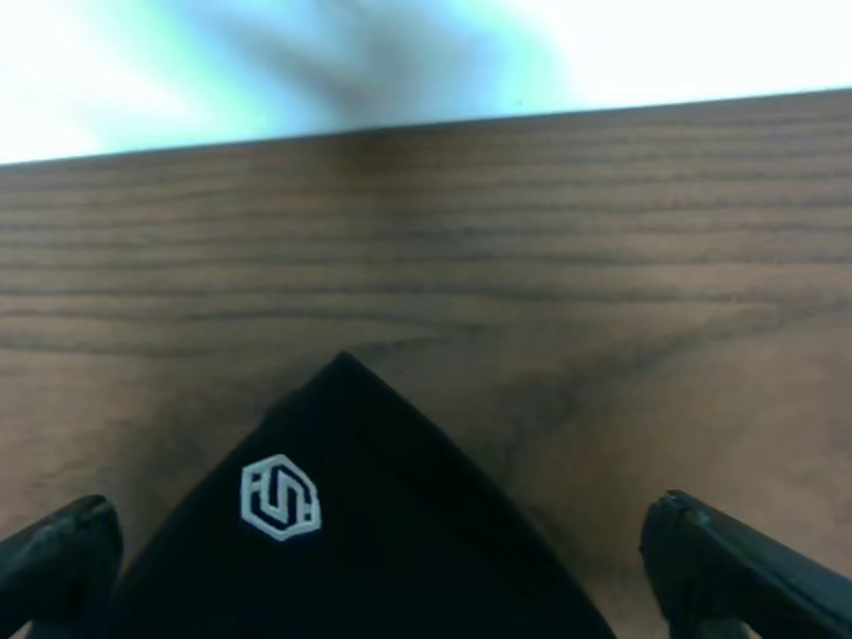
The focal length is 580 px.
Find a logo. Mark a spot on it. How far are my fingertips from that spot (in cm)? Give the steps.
Where the fingertips would meet: at (378, 524), depth ≈ 9.5 cm
Logo: at (279, 490), depth ≈ 11.9 cm
Forward = object depth − fingertip depth = 11.9 − 9.5 = 2.4 cm
Right of the fingertips ≈ -2.1 cm
Down from the fingertips ≈ 0.2 cm
Distance = √(forward² + right² + down²) = √(2.4² + (-2.1)² + 0.2²) = 3.2 cm
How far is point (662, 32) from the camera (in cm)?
14.2
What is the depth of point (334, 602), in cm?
11.3
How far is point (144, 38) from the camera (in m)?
0.135
